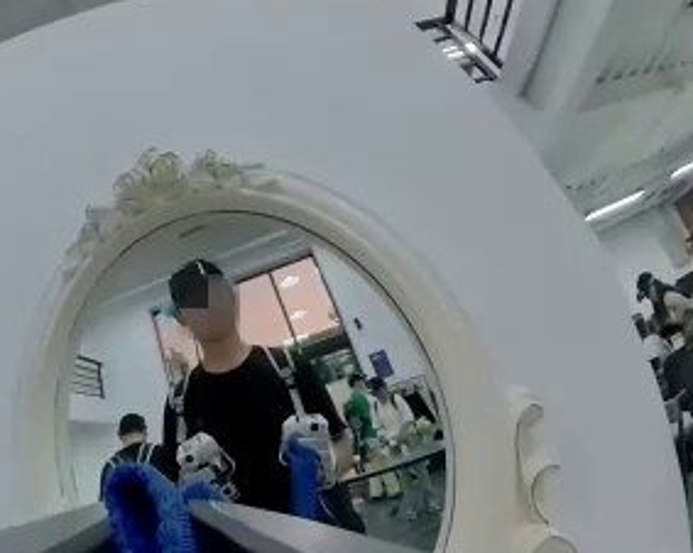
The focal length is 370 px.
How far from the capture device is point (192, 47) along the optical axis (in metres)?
0.615

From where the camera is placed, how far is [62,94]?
1.873 ft

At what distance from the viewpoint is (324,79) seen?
1.891ft

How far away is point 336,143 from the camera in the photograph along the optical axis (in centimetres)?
52.0

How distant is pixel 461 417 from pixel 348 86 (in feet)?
1.553

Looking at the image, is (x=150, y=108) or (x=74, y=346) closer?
(x=74, y=346)

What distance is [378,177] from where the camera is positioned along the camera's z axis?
500mm

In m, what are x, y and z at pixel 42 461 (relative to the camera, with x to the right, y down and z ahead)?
(-0.339, 0.226, 0.303)

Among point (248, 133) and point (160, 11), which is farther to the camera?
point (160, 11)

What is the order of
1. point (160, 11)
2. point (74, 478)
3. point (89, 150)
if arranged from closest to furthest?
point (74, 478)
point (89, 150)
point (160, 11)

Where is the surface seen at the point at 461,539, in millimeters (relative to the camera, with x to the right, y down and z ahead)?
(126, 233, 323)

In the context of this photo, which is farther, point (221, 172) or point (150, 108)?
point (150, 108)

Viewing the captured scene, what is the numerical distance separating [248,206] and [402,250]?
19.0 cm

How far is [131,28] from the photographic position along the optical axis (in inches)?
26.03

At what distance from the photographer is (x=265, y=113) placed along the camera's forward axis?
538mm

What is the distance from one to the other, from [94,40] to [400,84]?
0.677 meters

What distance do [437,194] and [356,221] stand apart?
0.130 metres

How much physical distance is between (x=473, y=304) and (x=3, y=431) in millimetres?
613

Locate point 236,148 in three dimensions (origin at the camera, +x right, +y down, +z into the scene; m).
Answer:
(-0.144, -0.186, 0.507)

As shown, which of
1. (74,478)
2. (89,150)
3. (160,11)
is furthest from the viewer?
(160,11)

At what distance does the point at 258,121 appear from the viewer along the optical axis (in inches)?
20.90

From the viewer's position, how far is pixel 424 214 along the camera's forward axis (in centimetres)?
48.4
